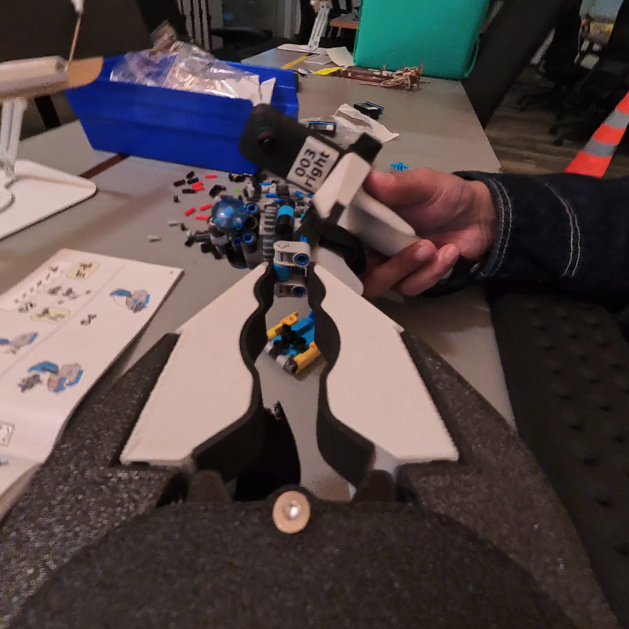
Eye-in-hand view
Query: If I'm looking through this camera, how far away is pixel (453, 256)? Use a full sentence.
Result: From the lens, pixel (453, 256) is about 24 cm away.
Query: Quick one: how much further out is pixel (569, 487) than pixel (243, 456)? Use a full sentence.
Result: Subtracting the depth of pixel (243, 456) from that of pixel (569, 487) gives 13 cm.
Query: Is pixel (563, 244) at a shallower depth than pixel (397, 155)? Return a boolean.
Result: true
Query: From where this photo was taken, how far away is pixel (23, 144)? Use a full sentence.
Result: From the lens, pixel (23, 144) is about 47 cm away.
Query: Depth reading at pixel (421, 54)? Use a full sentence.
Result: From where the picture was taken, pixel (421, 54) is about 110 cm away.
